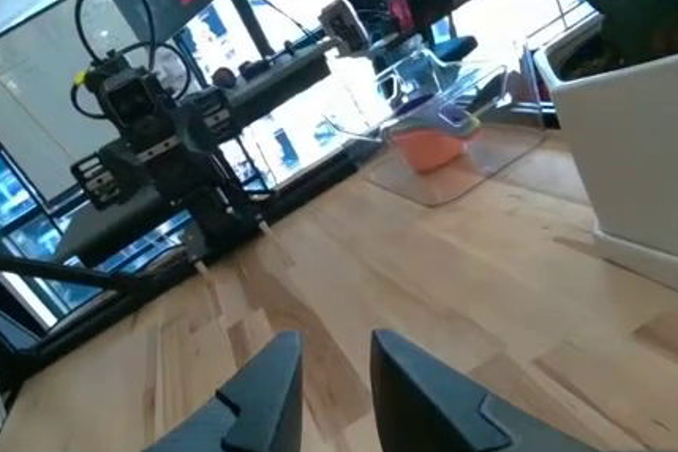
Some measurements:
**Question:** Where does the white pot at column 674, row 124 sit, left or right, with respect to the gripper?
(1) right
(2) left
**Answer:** (1)

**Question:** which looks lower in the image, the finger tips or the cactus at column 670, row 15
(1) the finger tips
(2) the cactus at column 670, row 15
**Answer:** (1)

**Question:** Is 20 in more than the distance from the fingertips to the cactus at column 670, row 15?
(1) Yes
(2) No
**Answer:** (1)

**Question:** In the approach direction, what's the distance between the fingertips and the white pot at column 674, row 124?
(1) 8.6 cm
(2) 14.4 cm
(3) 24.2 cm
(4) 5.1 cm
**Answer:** (2)

